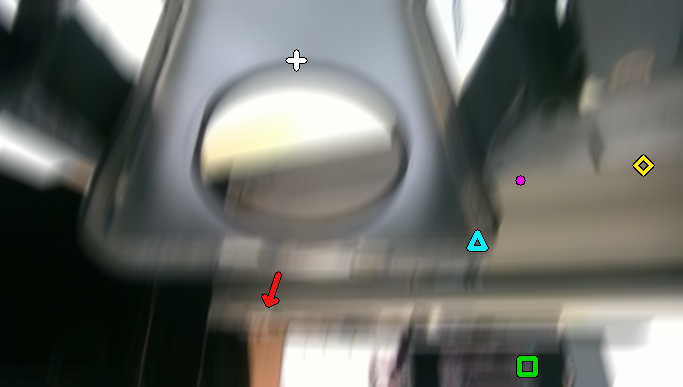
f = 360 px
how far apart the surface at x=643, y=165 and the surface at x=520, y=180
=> 0.38 meters
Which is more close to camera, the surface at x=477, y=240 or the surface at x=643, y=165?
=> the surface at x=477, y=240
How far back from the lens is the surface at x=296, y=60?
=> 0.09 meters
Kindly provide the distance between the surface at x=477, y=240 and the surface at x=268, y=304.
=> 1.65 meters
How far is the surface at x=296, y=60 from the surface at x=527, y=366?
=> 1.66 meters
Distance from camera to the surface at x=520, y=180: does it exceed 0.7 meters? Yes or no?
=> yes
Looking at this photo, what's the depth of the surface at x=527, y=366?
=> 1.40 meters
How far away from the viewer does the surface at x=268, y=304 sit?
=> 1.61 meters
